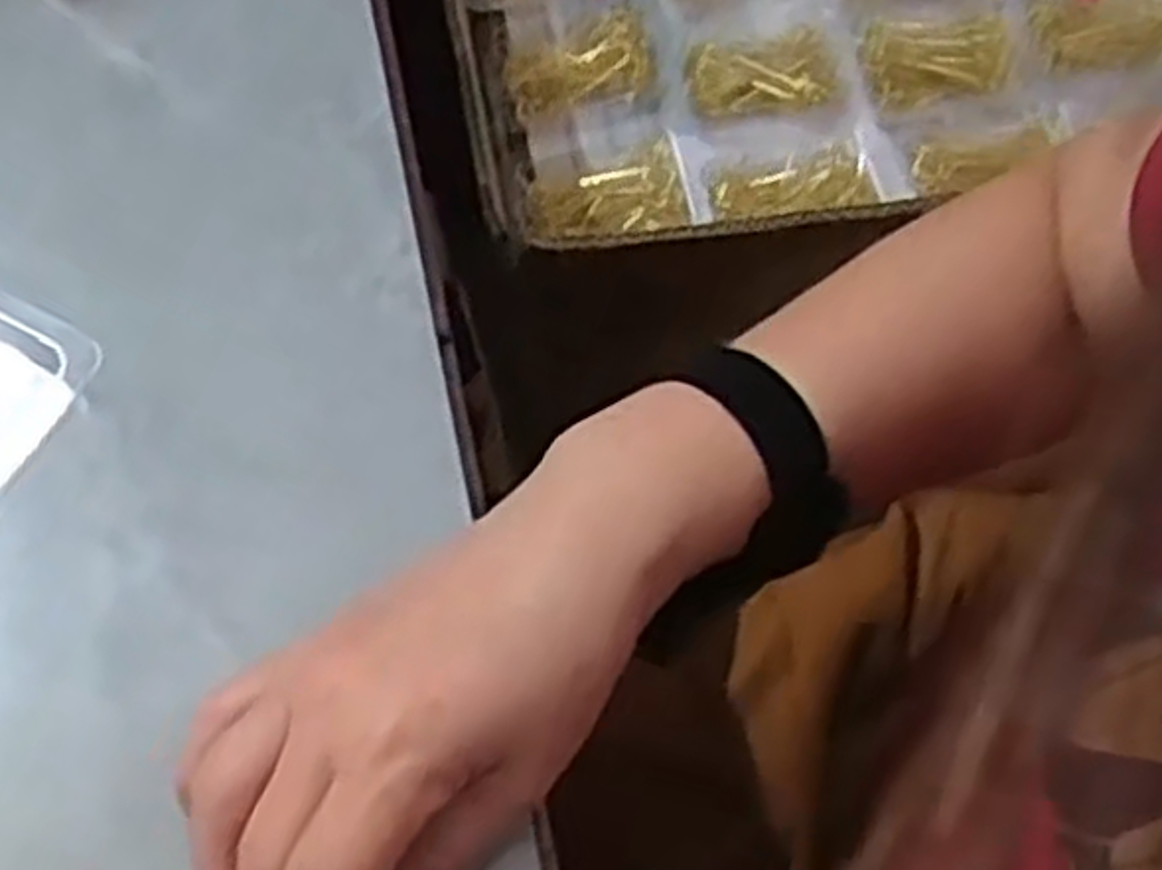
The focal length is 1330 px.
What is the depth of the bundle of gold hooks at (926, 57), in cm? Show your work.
Endpoints: (862, 66), (1011, 58)
Physical size ≈ 7.0 cm
Size in pixels = sqrt((1011 - 862)^2 + (66 - 58)^2) = 149 px
Depth = focal length * physical size / size in pixels = 1330 * 7.0 / 149 = 62.5 cm
